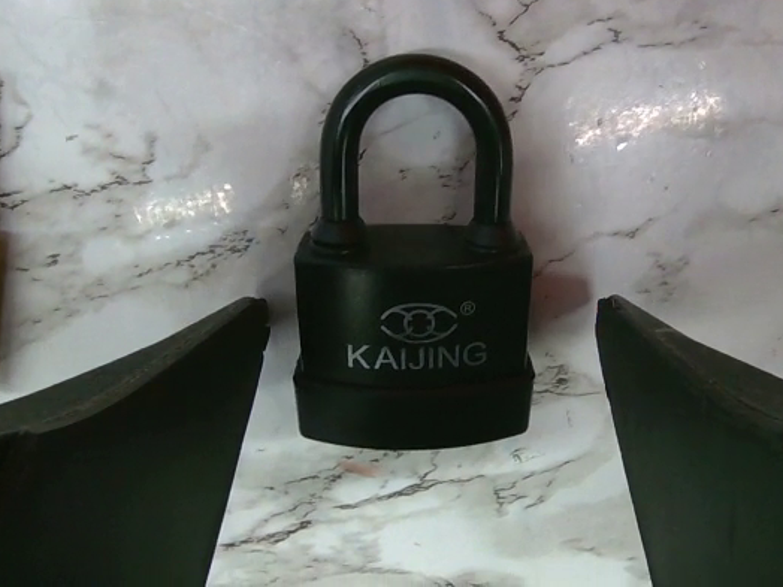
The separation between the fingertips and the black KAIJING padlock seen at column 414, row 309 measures 24 millimetres.
